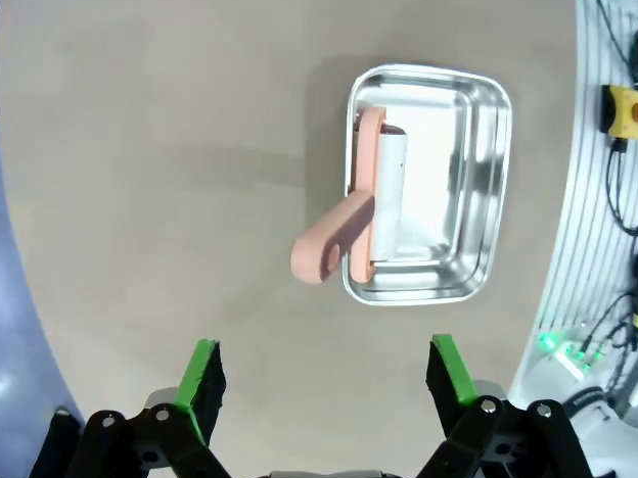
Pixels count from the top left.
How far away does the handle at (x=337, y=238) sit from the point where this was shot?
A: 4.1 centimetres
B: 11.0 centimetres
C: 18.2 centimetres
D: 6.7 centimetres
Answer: C: 18.2 centimetres
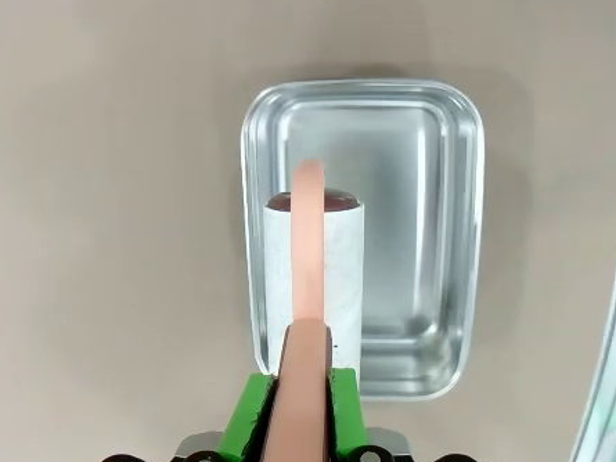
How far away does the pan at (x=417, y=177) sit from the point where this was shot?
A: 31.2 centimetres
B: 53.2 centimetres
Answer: A: 31.2 centimetres
